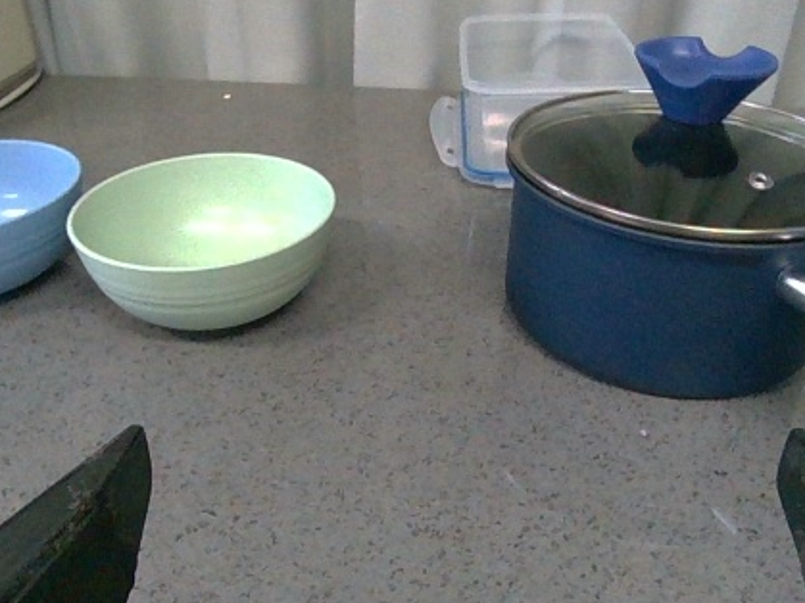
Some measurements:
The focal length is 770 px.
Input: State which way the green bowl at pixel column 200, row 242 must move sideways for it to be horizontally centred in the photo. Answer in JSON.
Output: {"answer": "right"}
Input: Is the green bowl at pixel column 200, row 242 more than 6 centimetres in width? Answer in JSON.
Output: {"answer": true}
